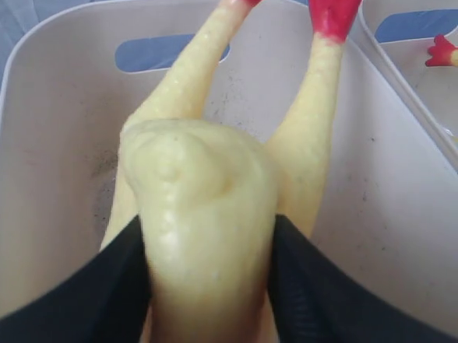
Q: lateral offset of the chicken at (443,53) from the end effector's fingertips. Answer in centimeters. Tell me briefly. -> 17.5 centimetres to the right.
find the forward offset of the red feet at (336,0) from the fingertips along the gripper's axis
Answer in centimeters. Tell me briefly. -> 9.7 centimetres.
Should the end effector go left or right so it's aligned with the red feet at (336,0)? Tell me briefly. -> My answer: right.
how far till the fingertips are even with the chicken at (443,53)
Answer in centimeters. Tell me briefly. -> About 19.4 centimetres along the axis.
